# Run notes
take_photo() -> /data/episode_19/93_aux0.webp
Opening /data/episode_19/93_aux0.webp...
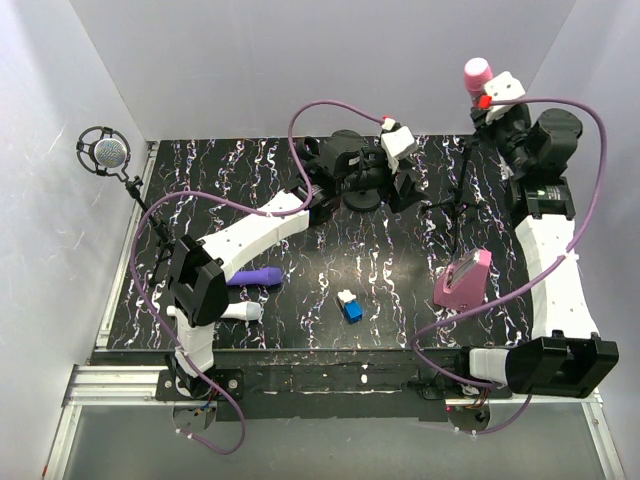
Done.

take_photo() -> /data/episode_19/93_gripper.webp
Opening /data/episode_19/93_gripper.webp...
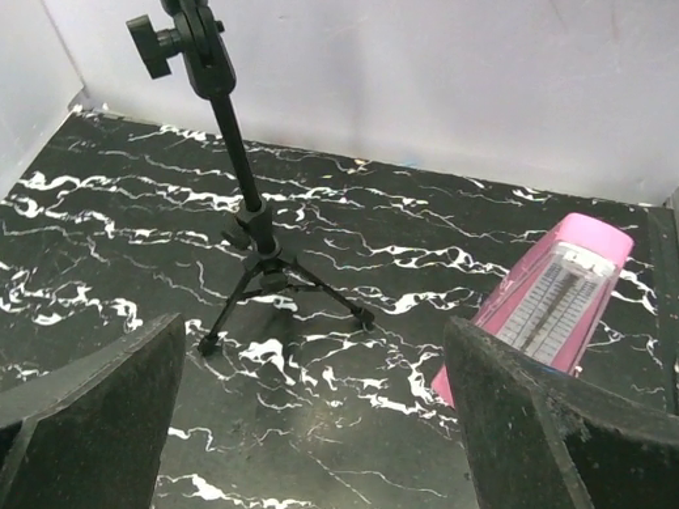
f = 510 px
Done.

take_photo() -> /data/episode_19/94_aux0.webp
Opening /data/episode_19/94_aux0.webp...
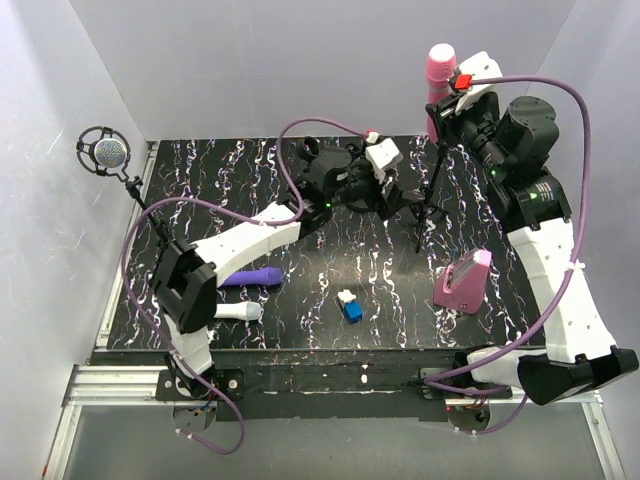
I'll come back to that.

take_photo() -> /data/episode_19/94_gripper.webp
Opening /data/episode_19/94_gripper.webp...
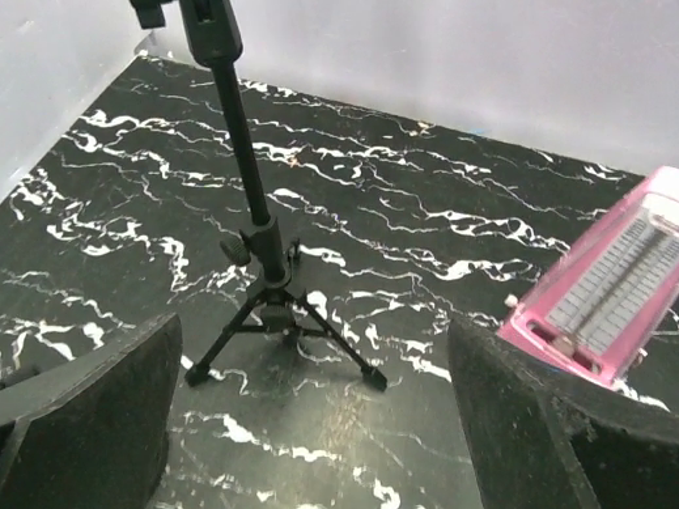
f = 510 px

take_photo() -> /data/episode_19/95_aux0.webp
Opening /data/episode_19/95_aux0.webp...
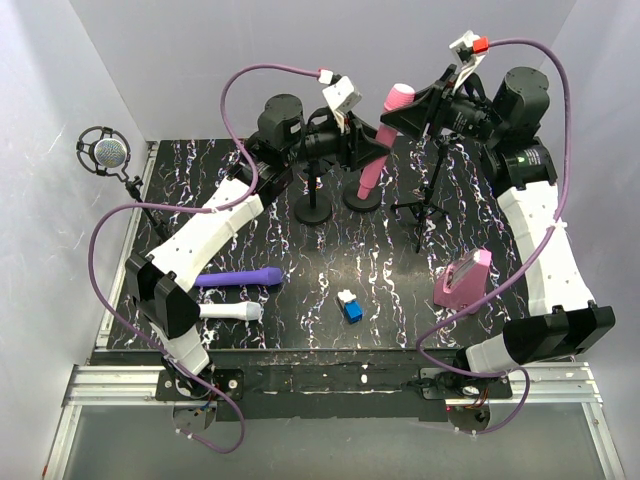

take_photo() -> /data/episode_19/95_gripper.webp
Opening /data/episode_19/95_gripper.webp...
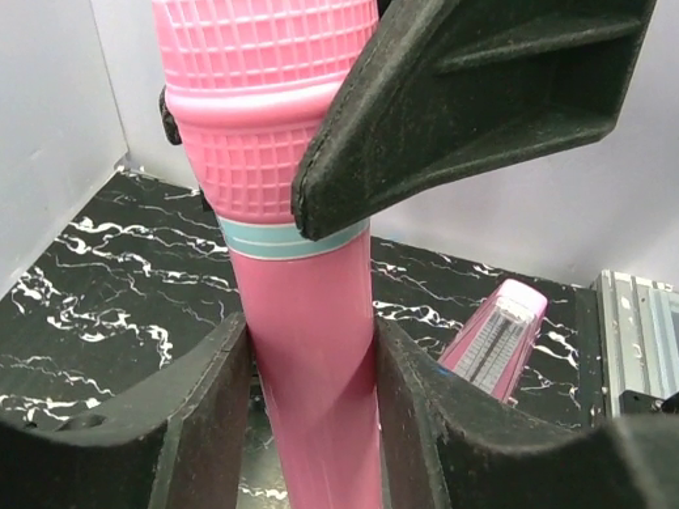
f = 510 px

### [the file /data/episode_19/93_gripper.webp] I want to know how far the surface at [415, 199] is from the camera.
57.1 cm.

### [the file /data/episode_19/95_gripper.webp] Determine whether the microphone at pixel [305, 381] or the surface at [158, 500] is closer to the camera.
The surface at [158, 500].

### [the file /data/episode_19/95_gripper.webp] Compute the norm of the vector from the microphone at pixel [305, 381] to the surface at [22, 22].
63.0 cm.

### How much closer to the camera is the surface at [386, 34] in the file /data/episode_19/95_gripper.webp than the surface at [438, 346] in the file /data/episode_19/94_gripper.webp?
34.7 cm.

